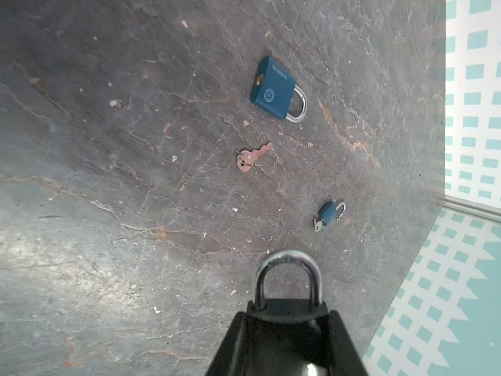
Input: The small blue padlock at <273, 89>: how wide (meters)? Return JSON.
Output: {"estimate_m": 0.037}
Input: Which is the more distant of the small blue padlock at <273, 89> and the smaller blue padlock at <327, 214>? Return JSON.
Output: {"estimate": "smaller blue padlock"}
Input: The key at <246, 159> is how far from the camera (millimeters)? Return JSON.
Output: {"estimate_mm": 212}
